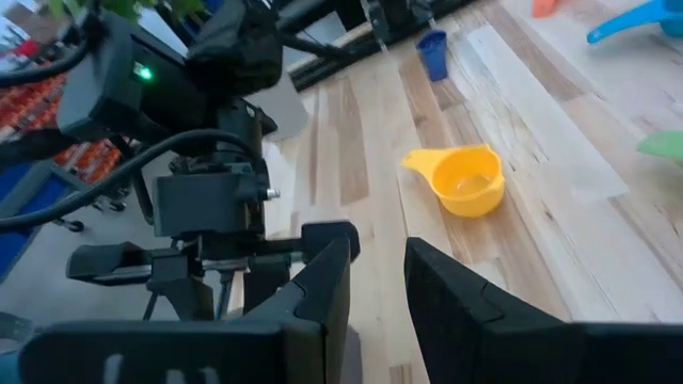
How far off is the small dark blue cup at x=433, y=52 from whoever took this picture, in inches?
Approximately 23.5 in.
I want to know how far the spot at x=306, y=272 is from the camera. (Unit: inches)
3.2 in or so.
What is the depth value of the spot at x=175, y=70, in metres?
0.224 m.
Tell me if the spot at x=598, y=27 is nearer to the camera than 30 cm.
No
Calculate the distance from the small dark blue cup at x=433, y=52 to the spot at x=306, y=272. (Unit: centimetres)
Approximately 60.2 cm.
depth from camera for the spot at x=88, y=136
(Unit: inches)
The camera is 8.1 in from the spot at x=88, y=136.
